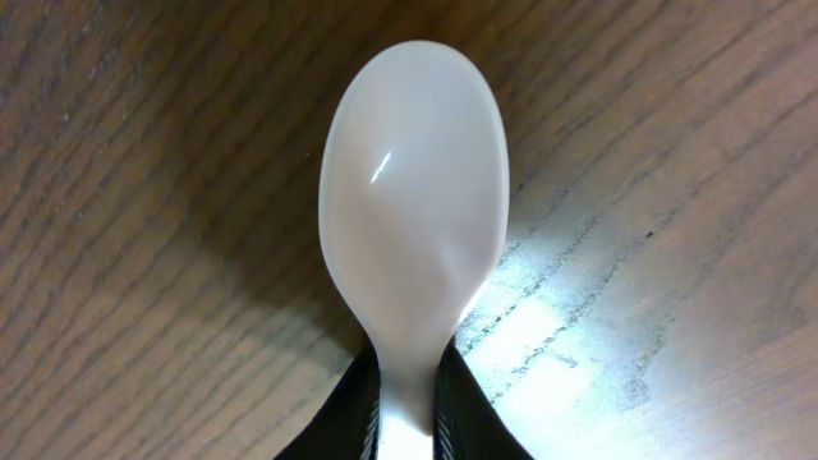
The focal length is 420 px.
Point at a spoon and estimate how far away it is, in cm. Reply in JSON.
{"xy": [413, 193], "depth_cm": 7.3}
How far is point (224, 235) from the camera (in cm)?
8.2
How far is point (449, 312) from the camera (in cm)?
8.3
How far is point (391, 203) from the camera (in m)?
0.074
